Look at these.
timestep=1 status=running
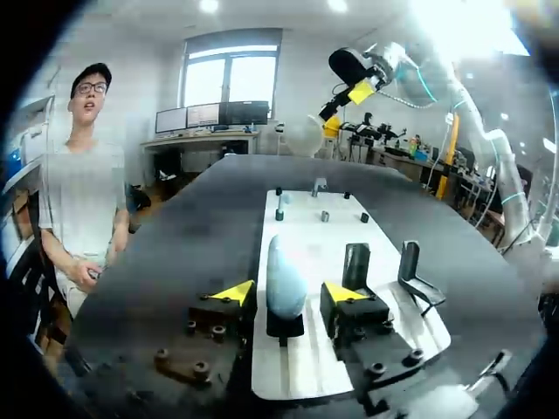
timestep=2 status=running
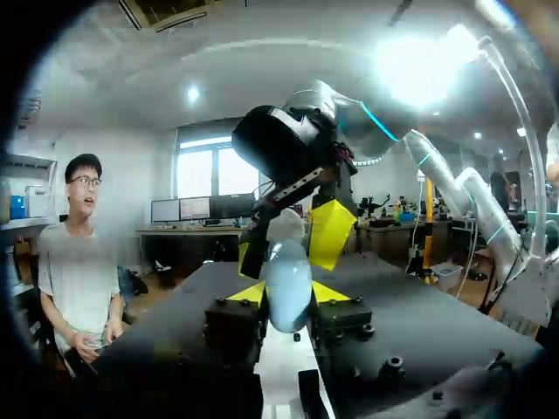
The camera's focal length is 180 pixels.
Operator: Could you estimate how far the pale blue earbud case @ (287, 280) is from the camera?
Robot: 0.10 m
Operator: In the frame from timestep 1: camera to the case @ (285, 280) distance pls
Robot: 0.09 m
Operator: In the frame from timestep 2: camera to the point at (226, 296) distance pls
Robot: 0.40 m
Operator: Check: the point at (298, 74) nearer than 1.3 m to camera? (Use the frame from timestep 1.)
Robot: nope
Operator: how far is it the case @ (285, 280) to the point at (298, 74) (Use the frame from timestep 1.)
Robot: 2.95 m
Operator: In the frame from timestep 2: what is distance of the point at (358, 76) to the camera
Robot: 1.78 m
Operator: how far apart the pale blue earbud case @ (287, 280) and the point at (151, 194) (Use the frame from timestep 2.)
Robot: 3.24 m
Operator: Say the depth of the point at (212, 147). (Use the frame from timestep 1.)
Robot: 2.50 m
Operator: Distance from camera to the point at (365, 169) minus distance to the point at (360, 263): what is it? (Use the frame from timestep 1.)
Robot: 0.47 m
